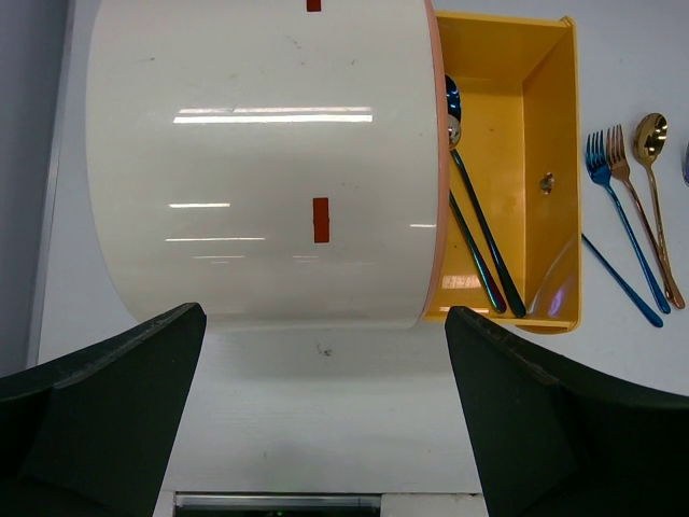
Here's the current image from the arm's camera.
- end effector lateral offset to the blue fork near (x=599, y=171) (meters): right by 0.291
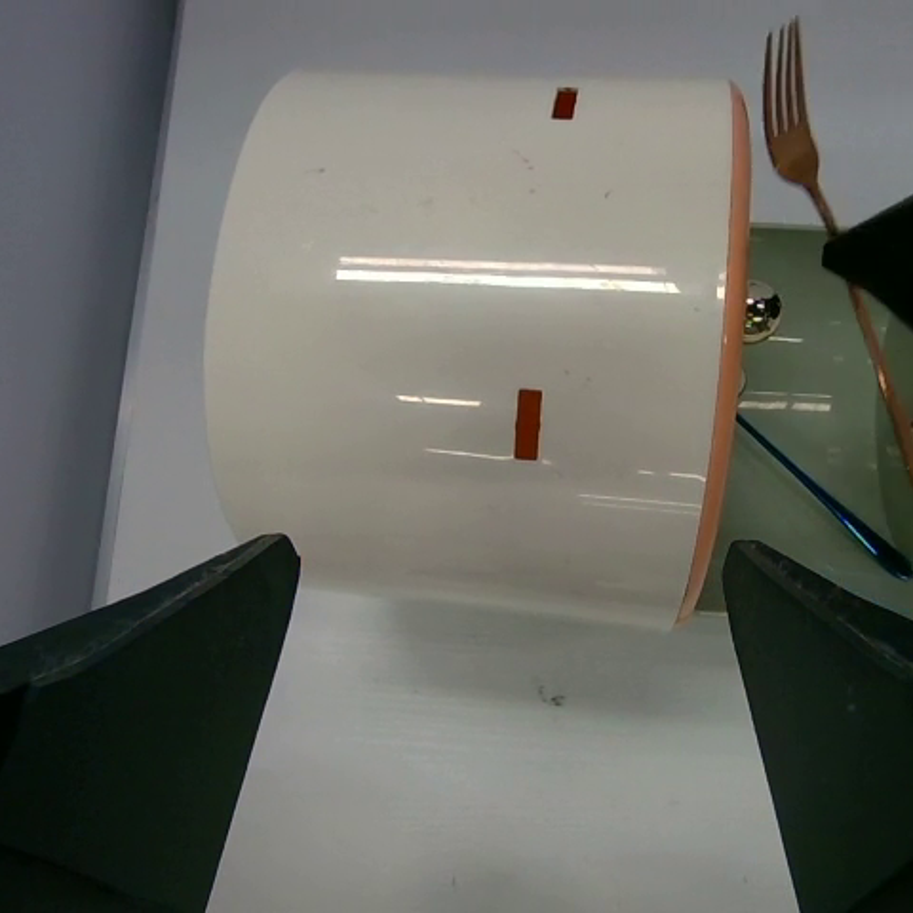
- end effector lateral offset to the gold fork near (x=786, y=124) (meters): right by 0.104
